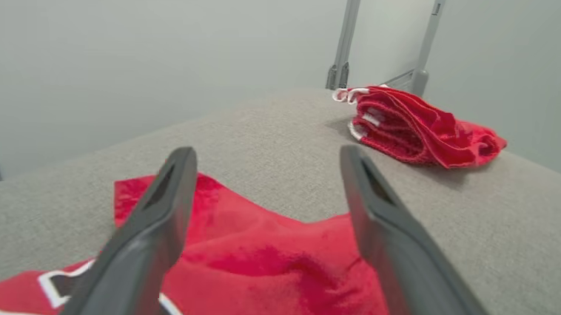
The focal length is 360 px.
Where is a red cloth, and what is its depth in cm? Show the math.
Location: (400, 126)
Endpoints: (401, 161), (427, 103)
Size in the image = √((427 − 401)² + (161 − 103)²) = 64 px
Physical size ≈ 6.6 cm
Distance = focal length × physical size ÷ size in the image = 360 × 6.6 ÷ 64 = 37.1 cm
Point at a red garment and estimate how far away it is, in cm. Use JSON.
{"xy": [292, 298], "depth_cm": 14.7}
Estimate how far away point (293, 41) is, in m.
1.008
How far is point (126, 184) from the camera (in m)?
0.242
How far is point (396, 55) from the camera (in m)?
1.541
